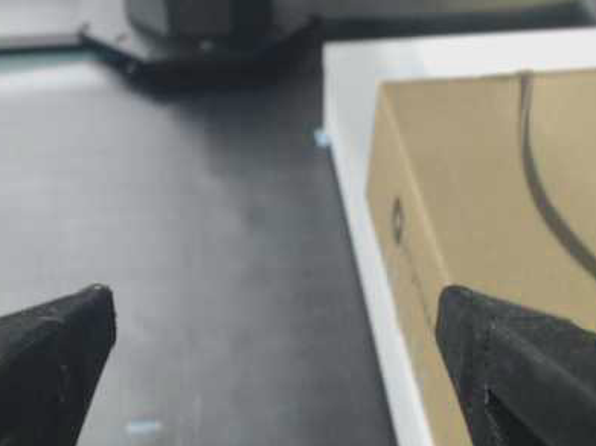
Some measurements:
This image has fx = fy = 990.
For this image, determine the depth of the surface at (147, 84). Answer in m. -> 0.807
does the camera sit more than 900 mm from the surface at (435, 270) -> No
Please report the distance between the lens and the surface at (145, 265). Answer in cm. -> 62.4
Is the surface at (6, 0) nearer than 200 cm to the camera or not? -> Yes
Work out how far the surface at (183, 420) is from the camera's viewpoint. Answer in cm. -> 51.9
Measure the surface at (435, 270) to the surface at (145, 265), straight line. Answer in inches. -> 10.2
